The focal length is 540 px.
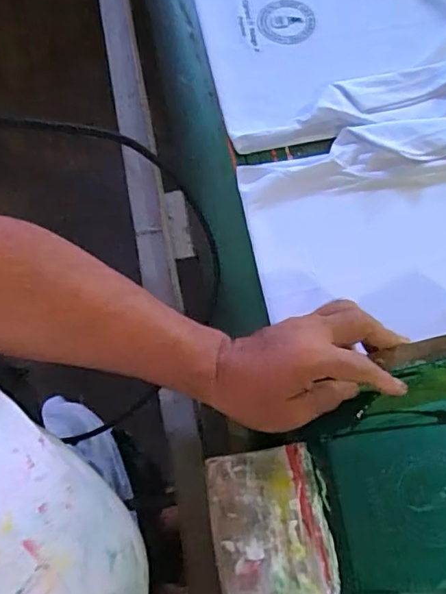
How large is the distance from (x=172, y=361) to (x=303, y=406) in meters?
0.110

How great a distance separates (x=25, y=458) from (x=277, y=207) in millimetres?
335

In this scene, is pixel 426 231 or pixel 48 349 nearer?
pixel 48 349

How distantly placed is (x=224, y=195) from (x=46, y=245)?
0.739 feet

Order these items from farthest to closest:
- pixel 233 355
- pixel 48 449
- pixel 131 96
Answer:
pixel 131 96
pixel 233 355
pixel 48 449

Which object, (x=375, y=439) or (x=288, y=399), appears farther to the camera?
(x=375, y=439)

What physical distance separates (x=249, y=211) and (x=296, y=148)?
0.102 metres

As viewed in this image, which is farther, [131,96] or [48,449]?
[131,96]

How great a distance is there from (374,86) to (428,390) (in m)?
0.362

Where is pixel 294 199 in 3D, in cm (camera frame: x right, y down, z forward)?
(7.8, -10.7, 57.1)

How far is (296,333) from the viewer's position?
0.440 meters

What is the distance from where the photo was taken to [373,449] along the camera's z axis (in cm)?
47.8

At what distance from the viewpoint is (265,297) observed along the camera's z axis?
21.93 inches

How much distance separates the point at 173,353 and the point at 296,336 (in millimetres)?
99

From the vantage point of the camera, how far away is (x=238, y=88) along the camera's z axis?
62.8cm

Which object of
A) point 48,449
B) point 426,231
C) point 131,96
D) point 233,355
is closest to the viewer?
point 48,449

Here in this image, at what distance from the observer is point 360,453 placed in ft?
1.580

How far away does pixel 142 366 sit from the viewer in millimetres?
442

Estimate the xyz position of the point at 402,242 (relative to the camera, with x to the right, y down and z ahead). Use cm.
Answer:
(19.2, -5.8, 55.1)

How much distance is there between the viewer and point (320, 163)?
22.86 inches

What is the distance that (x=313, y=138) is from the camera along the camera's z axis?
597 mm

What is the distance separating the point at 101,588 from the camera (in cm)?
36.3

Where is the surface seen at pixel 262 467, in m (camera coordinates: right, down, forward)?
(0.034, 0.137, 0.453)
